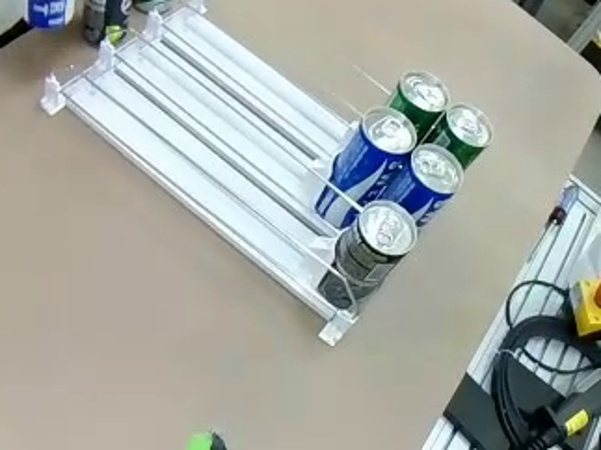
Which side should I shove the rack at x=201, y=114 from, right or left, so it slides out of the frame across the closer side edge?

right

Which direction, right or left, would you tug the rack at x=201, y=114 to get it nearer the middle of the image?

right

